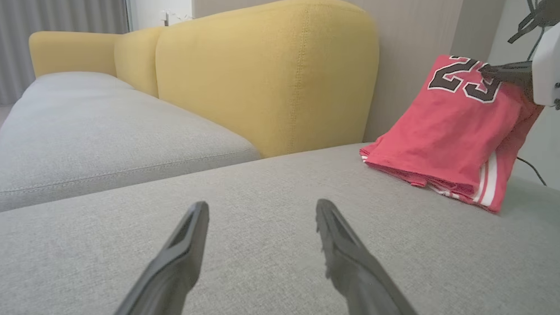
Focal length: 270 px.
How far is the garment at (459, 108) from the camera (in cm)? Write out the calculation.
Real span ≈ 17.5 cm
Endpoints: (427, 185), (479, 62)
Span in pixels = √((479 − 427)² + (185 − 62)²) = 134 px
Distance = focal length × real span ÷ span in pixels = 270 × 17.5 ÷ 134 = 35.3 cm
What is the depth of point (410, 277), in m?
0.212
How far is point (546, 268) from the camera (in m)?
0.243
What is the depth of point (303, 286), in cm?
19.6
